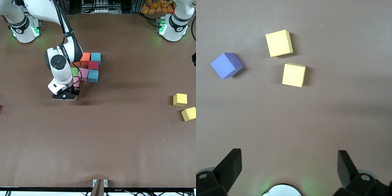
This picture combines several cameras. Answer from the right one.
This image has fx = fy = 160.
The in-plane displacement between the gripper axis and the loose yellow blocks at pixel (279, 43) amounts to 5.0 centimetres to the left and 18.7 centimetres up.
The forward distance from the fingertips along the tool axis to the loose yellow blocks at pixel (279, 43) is 31.7 centimetres.
